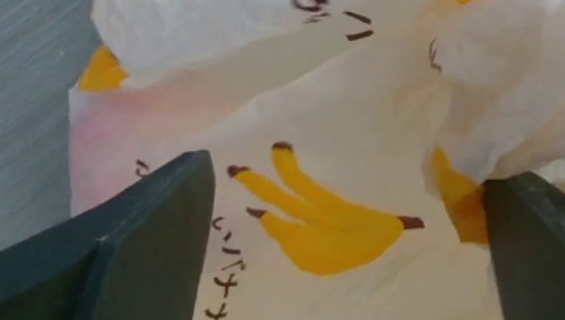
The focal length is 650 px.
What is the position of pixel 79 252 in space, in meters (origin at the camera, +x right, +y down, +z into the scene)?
(-0.027, 0.012, 0.092)

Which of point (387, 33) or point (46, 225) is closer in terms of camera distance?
point (387, 33)

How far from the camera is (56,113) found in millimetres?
342

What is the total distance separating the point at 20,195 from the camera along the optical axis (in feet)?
1.09

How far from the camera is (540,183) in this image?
11.8 centimetres

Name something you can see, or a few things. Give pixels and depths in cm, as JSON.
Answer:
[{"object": "plastic bag", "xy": [398, 14], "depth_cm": 12.3}]

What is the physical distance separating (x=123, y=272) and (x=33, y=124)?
26.3 cm

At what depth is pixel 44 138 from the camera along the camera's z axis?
0.34 meters

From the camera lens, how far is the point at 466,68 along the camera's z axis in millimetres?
115

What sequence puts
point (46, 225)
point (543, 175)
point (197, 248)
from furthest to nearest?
point (46, 225), point (197, 248), point (543, 175)

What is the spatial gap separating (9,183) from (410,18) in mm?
263

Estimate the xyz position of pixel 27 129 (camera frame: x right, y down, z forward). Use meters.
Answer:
(-0.125, -0.016, 0.339)

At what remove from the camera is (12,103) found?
13.41 inches

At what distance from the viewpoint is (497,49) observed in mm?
107

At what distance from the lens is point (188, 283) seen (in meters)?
0.14

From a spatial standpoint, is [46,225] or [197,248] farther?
[46,225]

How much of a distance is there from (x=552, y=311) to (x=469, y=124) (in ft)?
0.12
